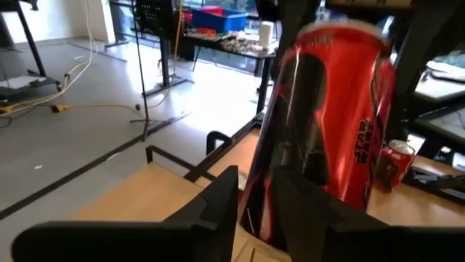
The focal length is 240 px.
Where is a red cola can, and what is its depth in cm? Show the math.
Position in the image: (397, 153)
Endpoints: (380, 184), (406, 143)
Span in the image = sqrt((406 - 380)^2 + (184 - 143)^2) = 49 px
Physical span ≈ 11.5 cm
Distance = focal length * physical span / span in the image = 240 * 11.5 / 49 = 56.3 cm
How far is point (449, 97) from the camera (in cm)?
81.2
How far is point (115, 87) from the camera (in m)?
2.975
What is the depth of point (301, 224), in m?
0.074
